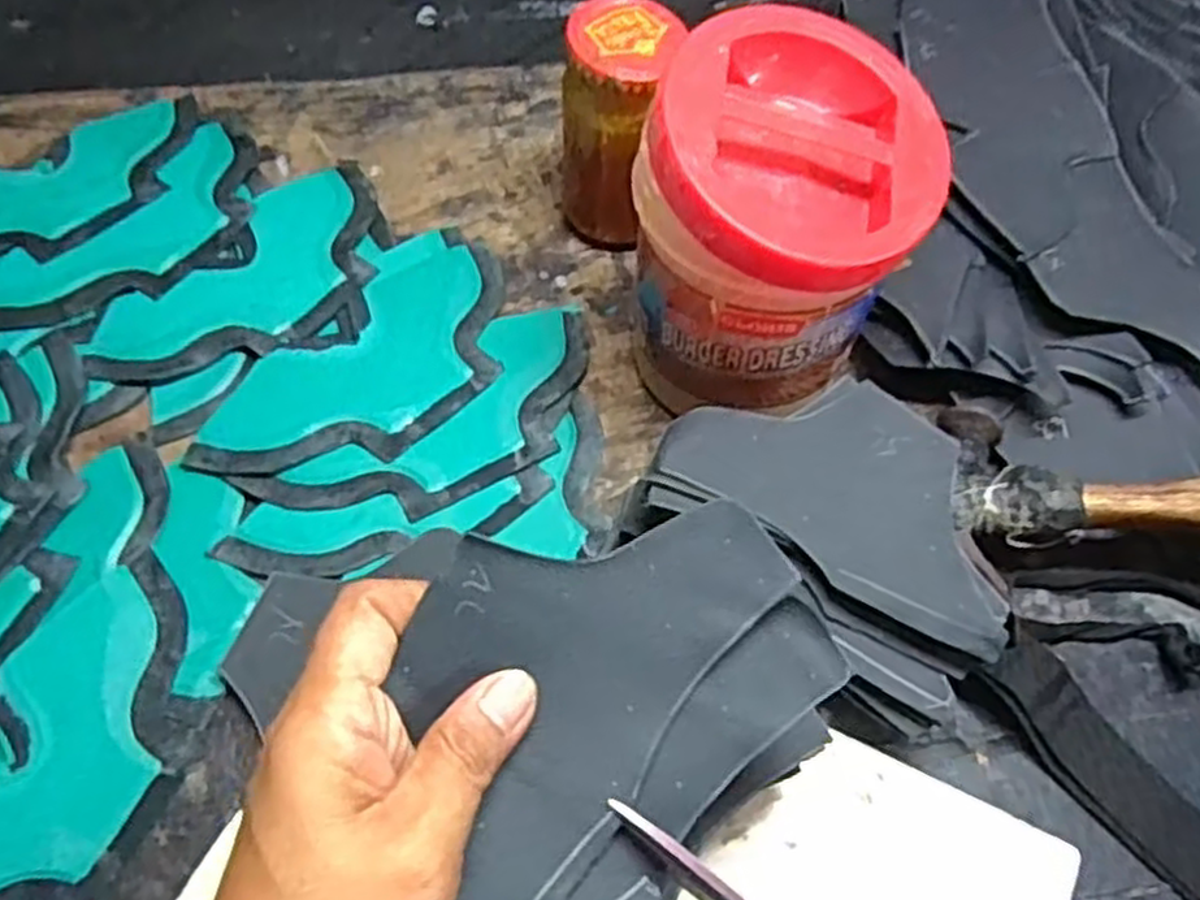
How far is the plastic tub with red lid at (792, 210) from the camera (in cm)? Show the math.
Endpoints: (777, 3), (777, 409)
Real span ≈ 18.2 cm
Span in the image = 409 - 3 = 406 px
Focal length ≈ 950 px
Distance from the camera = focal length * real span / span in the image = 950 * 18.2 / 406 = 42.6 cm
